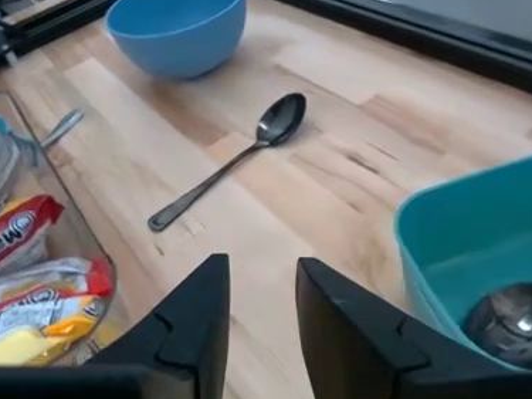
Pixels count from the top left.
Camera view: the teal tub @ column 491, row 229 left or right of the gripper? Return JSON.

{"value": "right"}

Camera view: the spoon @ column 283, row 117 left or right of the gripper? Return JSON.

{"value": "right"}

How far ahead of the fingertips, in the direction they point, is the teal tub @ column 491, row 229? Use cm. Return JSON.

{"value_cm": 15}

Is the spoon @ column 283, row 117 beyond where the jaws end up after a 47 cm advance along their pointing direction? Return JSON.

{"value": false}

